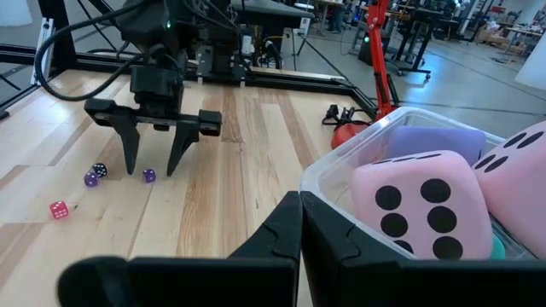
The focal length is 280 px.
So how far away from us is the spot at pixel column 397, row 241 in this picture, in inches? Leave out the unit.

7.4

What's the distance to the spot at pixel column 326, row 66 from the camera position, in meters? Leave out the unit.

3.867

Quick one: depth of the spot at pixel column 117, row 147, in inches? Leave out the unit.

16.8

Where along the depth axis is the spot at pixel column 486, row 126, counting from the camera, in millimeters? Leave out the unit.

3004

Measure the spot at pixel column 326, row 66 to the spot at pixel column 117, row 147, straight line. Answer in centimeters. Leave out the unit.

377.7

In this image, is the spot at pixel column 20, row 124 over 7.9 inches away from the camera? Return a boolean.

True

